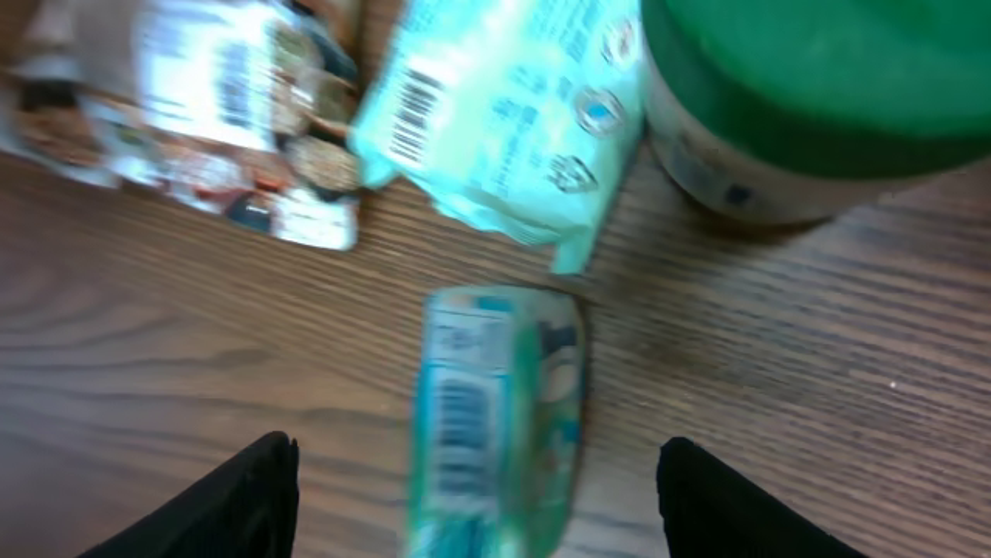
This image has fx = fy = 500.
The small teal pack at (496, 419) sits 1.0cm from the gripper's fingertips.
